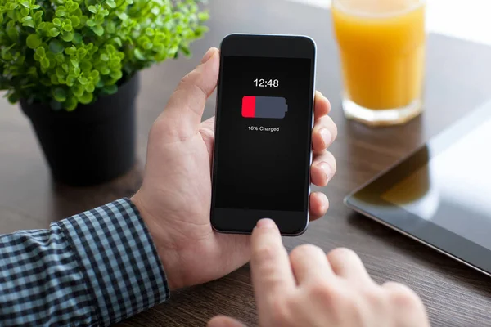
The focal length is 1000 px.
**Question:** distance from camera to the black smartphone @ [263, 132]?
**Answer:** 711 mm

**Question:** At what distance from the camera does the black flower pot appear?
**Answer:** 781 mm

**Question:** What is the depth value of the surface at [195, 277]?
**Answer:** 702 mm

**Question:** How far is the surface at [233, 134] from where the picture was taken?
**Answer:** 714 mm

